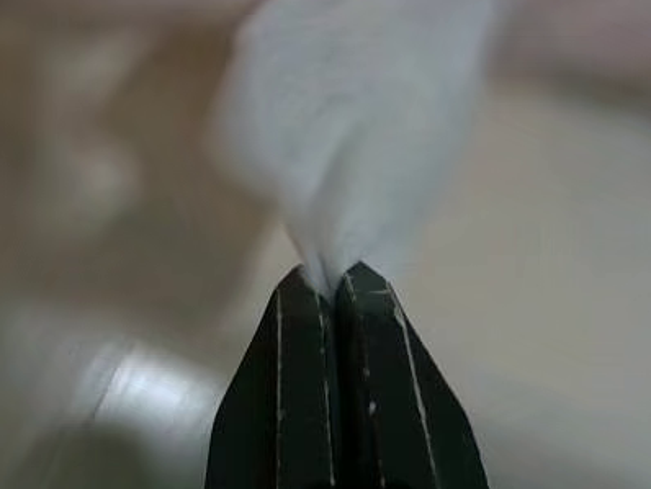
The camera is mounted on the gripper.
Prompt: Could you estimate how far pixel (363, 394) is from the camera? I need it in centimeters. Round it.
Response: 8

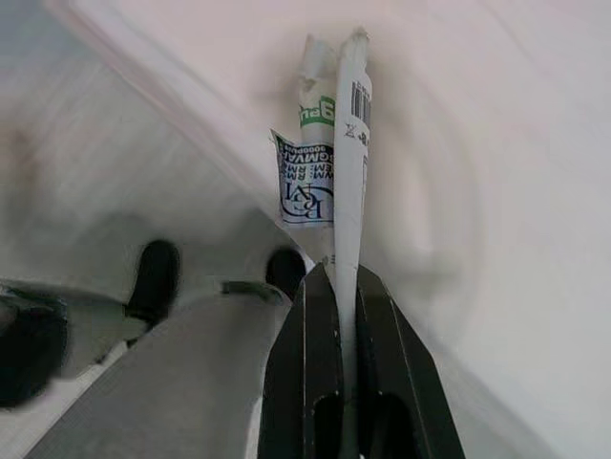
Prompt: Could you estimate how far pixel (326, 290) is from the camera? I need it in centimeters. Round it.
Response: 9

